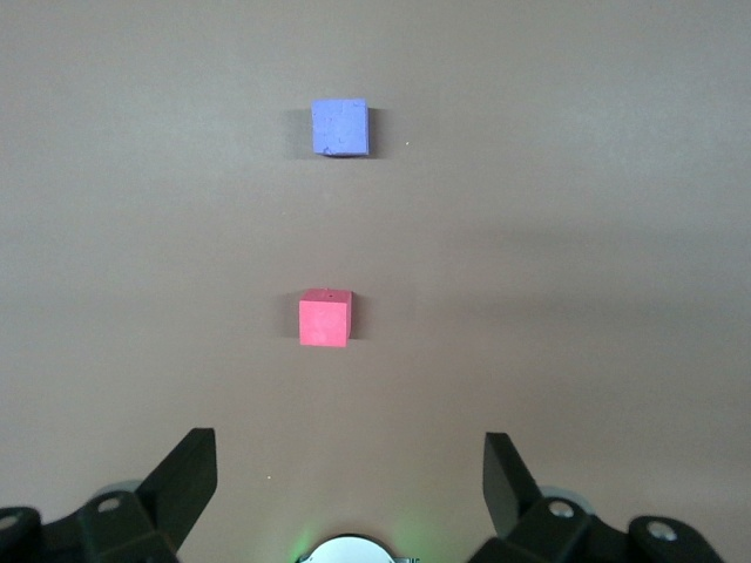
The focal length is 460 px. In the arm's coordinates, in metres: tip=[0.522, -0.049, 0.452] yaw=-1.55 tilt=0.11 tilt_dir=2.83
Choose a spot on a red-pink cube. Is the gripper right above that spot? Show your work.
Red-pink cube: pixel (325, 318)
Spot straight below the gripper: (383, 266)
Gap right in the picture ≈ -0.073 m
Gap up in the picture ≈ -0.056 m
Picture right, in the arm's axes = (cos(yaw), sin(yaw)) = (cos(-1.55), sin(-1.55)) = (0.021, -1.000)
Picture up, in the arm's axes = (-sin(yaw), cos(yaw)) = (1.000, 0.021)
Move = gap right * picture right + gap up * picture up = -0.073 * (0.021, -1.000) + (-0.056) * (1.000, 0.021) = (-0.058, 0.072) m
Goal = tip + move = (0.522, -0.049) + (-0.058, 0.072) = (0.464, 0.023) m
Length of the move = sqrt((-0.058)^2 + 0.072^2) = 0.092 m
Lined up (within 0.02 m)? 0.092 >= 0.02, so no
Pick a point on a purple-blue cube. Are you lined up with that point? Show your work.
Purple-blue cube: pixel (340, 126)
Spot straight below the gripper: (383, 266)
Gap right in the picture ≈ -0.043 m
Gap up in the picture ≈ 0.173 m
Picture right, in the arm's axes = (cos(yaw), sin(yaw)) = (cos(-1.55), sin(-1.55)) = (0.021, -1.000)
Picture up, in the arm's axes = (-sin(yaw), cos(yaw)) = (1.000, 0.021)
Move = gap right * picture right + gap up * picture up = -0.043 * (0.021, -1.000) + 0.173 * (1.000, 0.021) = (0.172, 0.047) m
Goal = tip + move = (0.522, -0.049) + (0.172, 0.047) = (0.694, -0.002) m
Length of the move = sqrt(0.172^2 + 0.047^2) = 0.178 m
Lined up (within 0.02 m)? 0.178 >= 0.02, so no
